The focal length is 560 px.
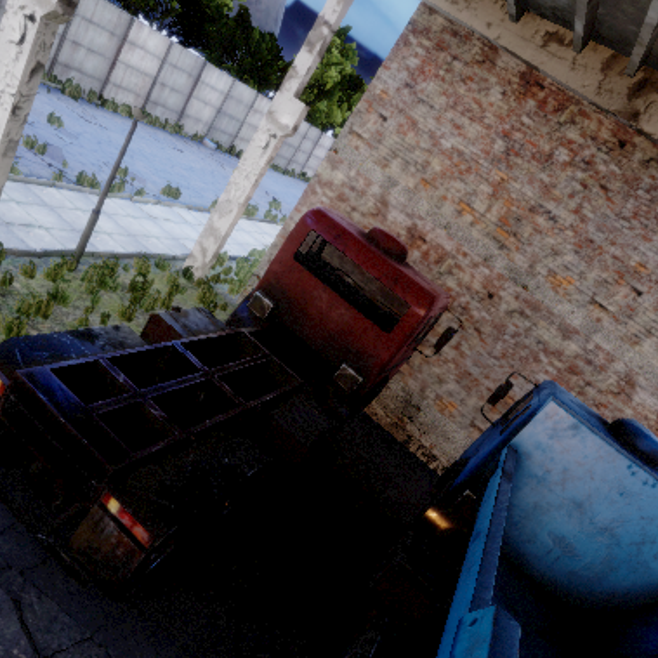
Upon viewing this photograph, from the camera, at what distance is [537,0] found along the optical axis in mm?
11235

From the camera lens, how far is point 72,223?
1290cm

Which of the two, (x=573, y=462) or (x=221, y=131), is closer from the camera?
(x=573, y=462)

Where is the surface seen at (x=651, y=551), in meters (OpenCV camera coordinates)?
(4.05, 2.89, 7.42)

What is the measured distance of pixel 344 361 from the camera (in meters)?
10.1

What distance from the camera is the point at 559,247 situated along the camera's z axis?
41.1 ft

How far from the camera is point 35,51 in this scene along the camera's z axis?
23.3 ft

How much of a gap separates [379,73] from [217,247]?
207 inches

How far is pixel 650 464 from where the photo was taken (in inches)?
327

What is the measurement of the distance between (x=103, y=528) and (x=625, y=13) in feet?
34.4

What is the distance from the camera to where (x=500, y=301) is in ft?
42.5

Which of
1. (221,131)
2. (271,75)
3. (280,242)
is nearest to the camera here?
(280,242)

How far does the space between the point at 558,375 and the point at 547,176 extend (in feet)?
13.4

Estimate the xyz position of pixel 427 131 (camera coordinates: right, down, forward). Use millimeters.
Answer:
(1982, -4130, 13205)

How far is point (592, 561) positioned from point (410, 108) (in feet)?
32.2

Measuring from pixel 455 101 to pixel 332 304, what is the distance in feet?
18.8

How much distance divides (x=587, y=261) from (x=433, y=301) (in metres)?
4.48

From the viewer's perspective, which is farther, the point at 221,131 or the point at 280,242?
the point at 221,131

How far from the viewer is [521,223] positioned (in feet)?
41.8

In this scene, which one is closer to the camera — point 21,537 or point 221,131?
point 21,537

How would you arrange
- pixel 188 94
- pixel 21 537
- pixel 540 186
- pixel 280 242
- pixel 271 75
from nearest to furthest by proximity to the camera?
1. pixel 21 537
2. pixel 540 186
3. pixel 280 242
4. pixel 188 94
5. pixel 271 75

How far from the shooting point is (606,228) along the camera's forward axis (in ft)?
40.2

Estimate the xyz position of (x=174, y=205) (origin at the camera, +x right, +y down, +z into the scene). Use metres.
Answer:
(-5.35, -4.06, 19.01)
